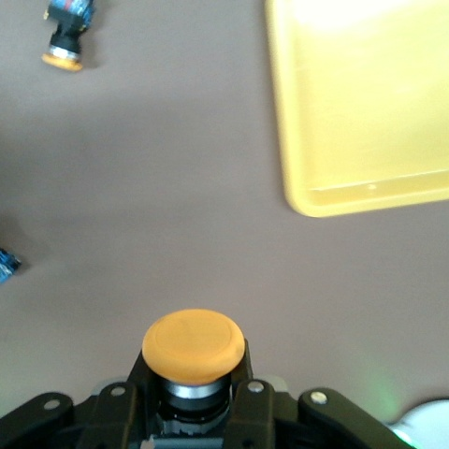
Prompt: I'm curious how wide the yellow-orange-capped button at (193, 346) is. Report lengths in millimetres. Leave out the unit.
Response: 38

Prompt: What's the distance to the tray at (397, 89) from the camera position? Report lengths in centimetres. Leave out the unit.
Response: 39.2

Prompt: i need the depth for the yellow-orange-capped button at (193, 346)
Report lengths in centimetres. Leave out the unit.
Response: 12.8

